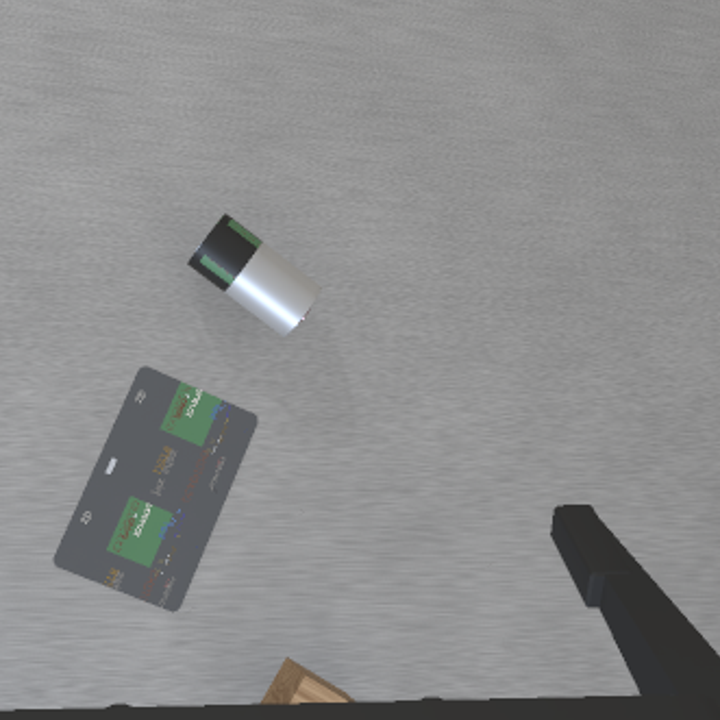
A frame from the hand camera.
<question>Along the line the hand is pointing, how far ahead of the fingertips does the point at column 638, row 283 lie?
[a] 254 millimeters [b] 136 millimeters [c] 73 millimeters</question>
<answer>a</answer>
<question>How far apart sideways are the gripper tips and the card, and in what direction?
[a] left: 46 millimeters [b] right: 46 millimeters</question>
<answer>a</answer>
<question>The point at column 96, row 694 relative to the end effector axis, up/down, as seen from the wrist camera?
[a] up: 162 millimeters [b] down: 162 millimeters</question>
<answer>b</answer>
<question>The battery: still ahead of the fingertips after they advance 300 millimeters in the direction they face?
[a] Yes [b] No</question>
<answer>b</answer>
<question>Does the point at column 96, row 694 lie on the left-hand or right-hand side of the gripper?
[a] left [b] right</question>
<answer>a</answer>
